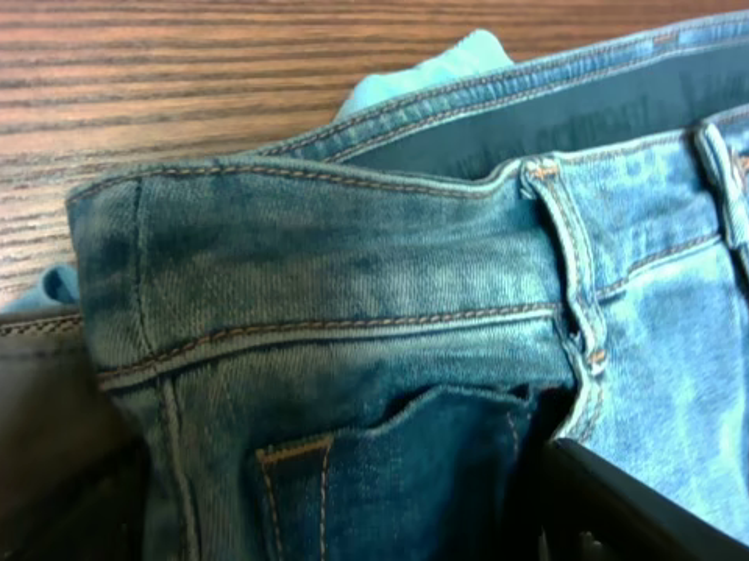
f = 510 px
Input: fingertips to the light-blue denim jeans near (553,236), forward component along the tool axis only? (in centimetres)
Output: 3.5
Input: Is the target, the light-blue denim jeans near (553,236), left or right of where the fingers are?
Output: right
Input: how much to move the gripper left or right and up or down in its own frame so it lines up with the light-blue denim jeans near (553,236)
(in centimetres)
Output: right by 4.5 and up by 3.3
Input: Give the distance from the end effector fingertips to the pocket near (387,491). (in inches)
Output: 0.4
